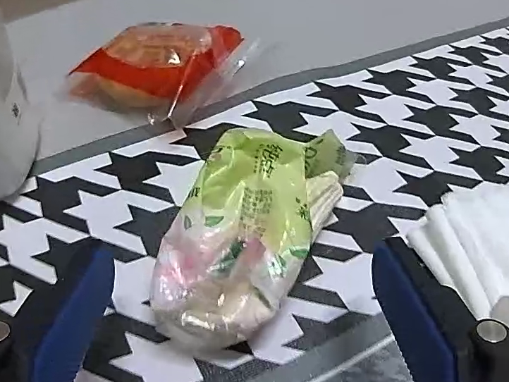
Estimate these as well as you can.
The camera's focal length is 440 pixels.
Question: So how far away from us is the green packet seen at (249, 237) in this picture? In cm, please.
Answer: 12.7 centimeters

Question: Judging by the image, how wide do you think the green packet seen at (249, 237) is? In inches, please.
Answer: 1.6 inches

